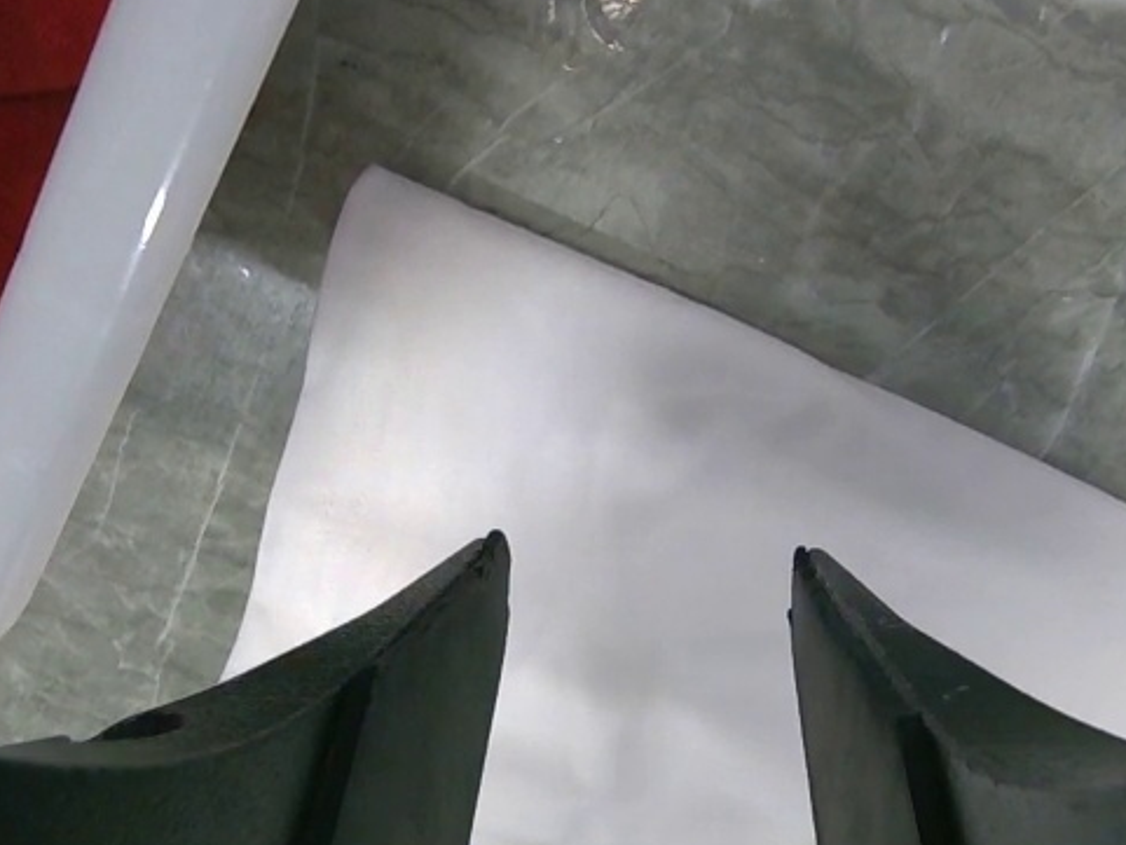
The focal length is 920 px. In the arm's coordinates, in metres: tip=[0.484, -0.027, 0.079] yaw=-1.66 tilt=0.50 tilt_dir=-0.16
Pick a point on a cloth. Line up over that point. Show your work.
Cloth: pixel (509, 385)
Spot straight below the gripper: (651, 428)
Offset right in the image ≈ -0.031 m
Offset up in the image ≈ 0.010 m
Image right, in the arm's axes = (cos(yaw), sin(yaw)) = (cos(-1.66), sin(-1.66)) = (-0.089, -0.996)
Image up, in the arm's axes = (-sin(yaw), cos(yaw)) = (0.996, -0.089)
Move = offset right × image right + offset up × image up = -0.031 × (-0.089, -0.996) + 0.010 × (0.996, -0.089) = (0.013, 0.030) m
New position = tip + move = (0.484, -0.027) + (0.013, 0.030) = (0.497, 0.003) m
Length of the move = √(0.013² + 0.030²) = 0.033 m
Lined up before moving (within 0.02 m)? 0.033 ≥ 0.02, so no
